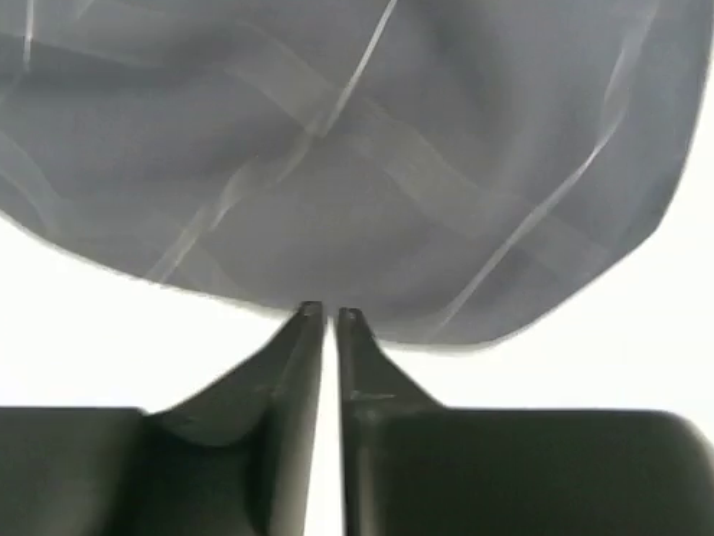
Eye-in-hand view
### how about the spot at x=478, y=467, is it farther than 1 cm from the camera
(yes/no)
yes

